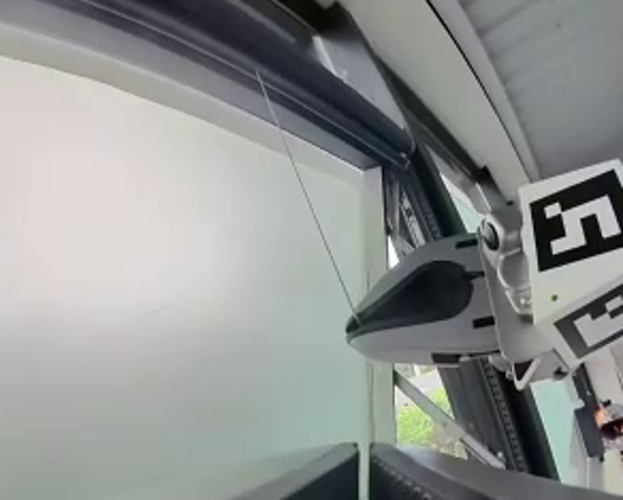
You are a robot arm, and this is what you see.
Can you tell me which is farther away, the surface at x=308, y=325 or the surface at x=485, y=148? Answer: The surface at x=485, y=148.
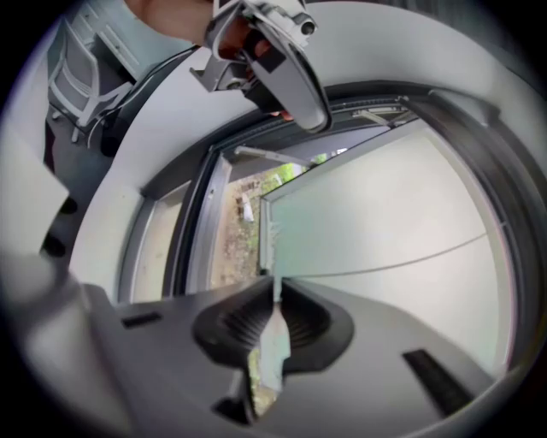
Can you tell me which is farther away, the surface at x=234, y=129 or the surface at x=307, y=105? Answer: The surface at x=234, y=129.
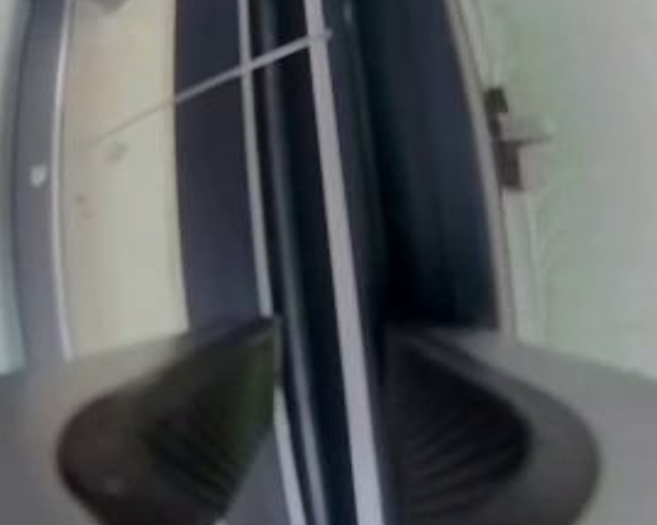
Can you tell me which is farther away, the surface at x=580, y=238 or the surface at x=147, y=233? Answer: The surface at x=147, y=233.
